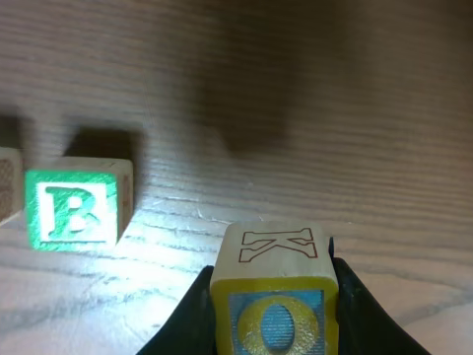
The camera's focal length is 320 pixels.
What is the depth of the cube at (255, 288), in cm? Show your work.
Physical size ≈ 3.0 cm
Edge pixels: (210, 288), (338, 288)
Size in the image = 338 - 210 = 128 px
Distance = focal length · physical size / size in the image = 320 · 3.0 / 128 = 7.5 cm
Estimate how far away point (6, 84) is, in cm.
12.8
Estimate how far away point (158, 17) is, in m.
0.134
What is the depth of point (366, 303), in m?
0.067
